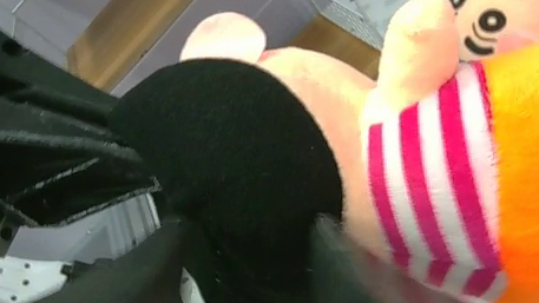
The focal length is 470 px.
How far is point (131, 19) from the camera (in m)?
0.49
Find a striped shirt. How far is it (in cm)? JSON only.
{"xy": [433, 164], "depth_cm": 13.3}
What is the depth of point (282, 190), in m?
0.14
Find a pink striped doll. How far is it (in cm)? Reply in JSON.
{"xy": [474, 190], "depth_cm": 12.8}
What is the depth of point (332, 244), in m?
0.11
